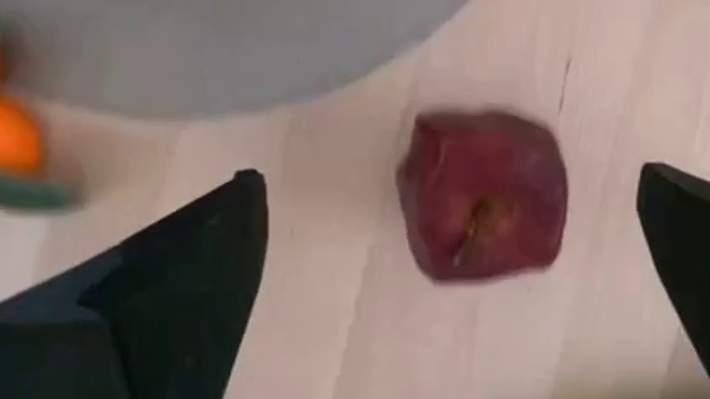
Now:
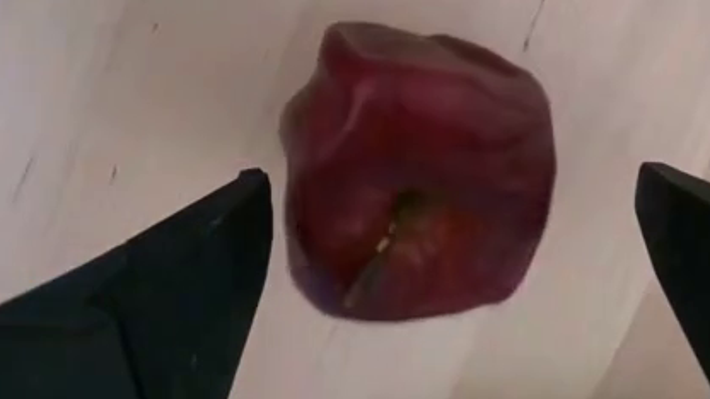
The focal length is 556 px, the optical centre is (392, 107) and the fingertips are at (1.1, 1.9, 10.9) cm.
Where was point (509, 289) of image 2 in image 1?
[552, 252]
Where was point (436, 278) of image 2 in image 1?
[503, 250]
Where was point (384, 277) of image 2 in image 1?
[473, 251]
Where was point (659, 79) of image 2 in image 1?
[661, 118]
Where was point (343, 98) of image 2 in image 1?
[435, 148]
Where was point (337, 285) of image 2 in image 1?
[446, 257]
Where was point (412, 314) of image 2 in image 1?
[492, 273]
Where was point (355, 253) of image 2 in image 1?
[455, 238]
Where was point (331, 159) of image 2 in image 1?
[434, 186]
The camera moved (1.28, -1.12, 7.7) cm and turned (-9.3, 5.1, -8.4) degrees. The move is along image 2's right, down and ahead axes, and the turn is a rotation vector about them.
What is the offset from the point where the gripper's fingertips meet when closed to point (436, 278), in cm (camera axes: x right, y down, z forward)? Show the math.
Match in image 1: (503, 250)
Lens distortion: small
With the camera's turn undone = (503, 250) rotated by (9.3, -5.1, 8.4) degrees = (435, 166)
Shift in y = 166 - 278 = -112 px
Pixels from centre = 166 - 107 = 59 px
Depth = (focal length · move down - pixels from centre · move ahead) / shift = (556 · (-1.12) - 59 · 7.7) / (-112) = (-622.72 - 454.3) / (-112) = -1077.02 / (-112) = 9.6 cm
Right of the camera = (x - centre x) · depth / focal length = (436 - 392) · 9.6 / 556 = 0.8 cm
Down from the camera = (y - centre y) · depth / focal length = (278 - 107) · 9.6 / 556 = 3.0 cm
From the fingertips = (right, down, depth) - fingertips = (0.8, 3.0, 9.6) - (1.1, 1.9, 10.9) = (-0.3, 1.1, -1.3) cm
If I closed now, would that point be between the fingertips? yes
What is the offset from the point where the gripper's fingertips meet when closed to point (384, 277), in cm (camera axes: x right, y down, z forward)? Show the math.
Match in image 1: (473, 251)
Lens distortion: small
With the camera's turn undone = (473, 251) rotated by (9.3, -5.1, 8.4) degrees = (407, 164)
Shift in y = 164 - 277 = -113 px
Pixels from centre = 164 - 107 = 57 px
Depth = (focal length · move down - pixels from centre · move ahead) / shift = (556 · (-1.12) - 57 · 7.7) / (-113) = (-622.72 - 438.9) / (-113) = -1061.62 / (-113) = 9.4 cm
Right of the camera = (x - centre x) · depth / focal length = (384 - 392) · 9.4 / 556 = -0.1 cm
Down from the camera = (y - centre y) · depth / focal length = (277 - 107) · 9.4 / 556 = 2.9 cm
From the fingertips = (right, down, depth) - fingertips = (-0.1, 2.9, 9.4) - (1.1, 1.9, 10.9) = (-1.2, 1.0, -1.5) cm
If I closed now, would that point be between the fingertips? yes
